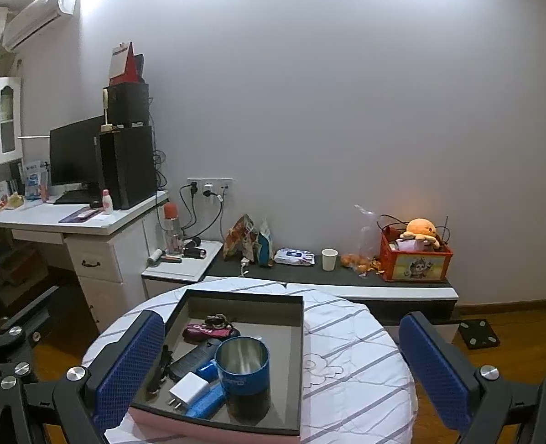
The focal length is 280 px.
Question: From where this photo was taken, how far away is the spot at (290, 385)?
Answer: 38.4 cm or so.

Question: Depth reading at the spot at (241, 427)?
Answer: Roughly 26.7 cm.

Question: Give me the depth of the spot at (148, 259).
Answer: It's about 129.6 cm away.

